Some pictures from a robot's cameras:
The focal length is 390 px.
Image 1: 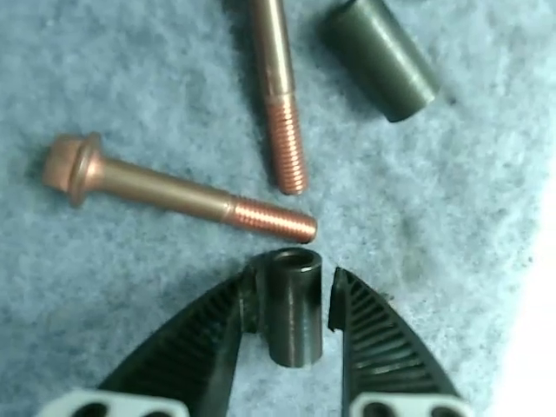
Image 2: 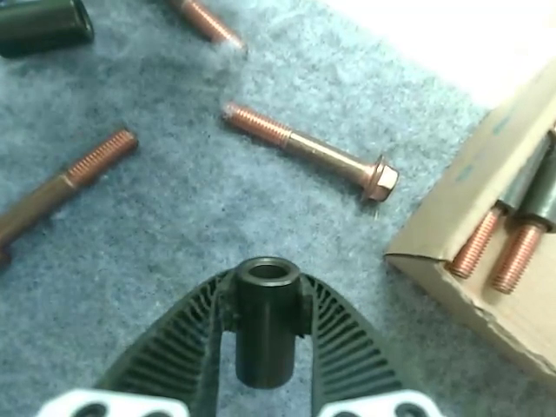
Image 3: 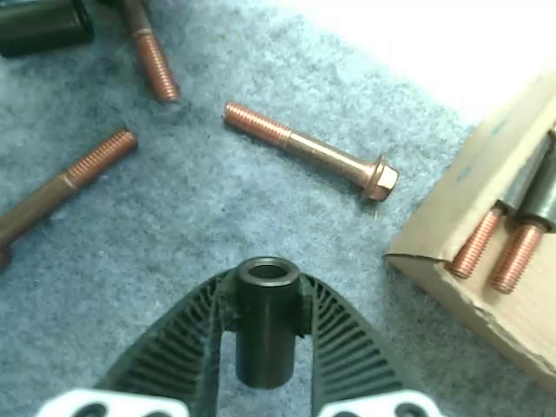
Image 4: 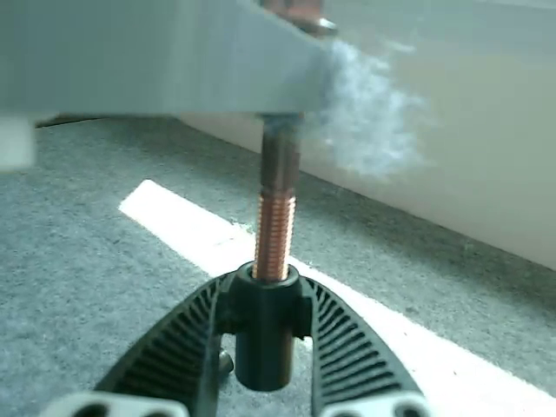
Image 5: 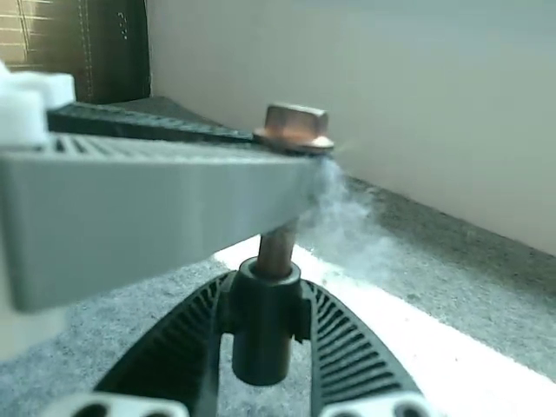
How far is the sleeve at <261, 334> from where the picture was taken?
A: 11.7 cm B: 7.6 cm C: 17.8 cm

A

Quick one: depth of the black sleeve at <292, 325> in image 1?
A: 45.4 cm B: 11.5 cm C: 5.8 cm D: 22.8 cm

B

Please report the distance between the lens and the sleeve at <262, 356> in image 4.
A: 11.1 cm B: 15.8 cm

A

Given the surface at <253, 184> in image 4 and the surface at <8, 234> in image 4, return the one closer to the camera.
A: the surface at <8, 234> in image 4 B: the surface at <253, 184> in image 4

A

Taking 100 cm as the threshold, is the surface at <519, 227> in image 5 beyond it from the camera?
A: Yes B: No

B

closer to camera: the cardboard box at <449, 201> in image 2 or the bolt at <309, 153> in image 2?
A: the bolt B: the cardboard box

B

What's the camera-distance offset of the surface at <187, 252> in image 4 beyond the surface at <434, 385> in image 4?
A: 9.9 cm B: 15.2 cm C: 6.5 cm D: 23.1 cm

A

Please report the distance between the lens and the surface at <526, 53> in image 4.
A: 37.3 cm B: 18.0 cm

A

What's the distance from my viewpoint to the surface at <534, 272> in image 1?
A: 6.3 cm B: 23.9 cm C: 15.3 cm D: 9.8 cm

C

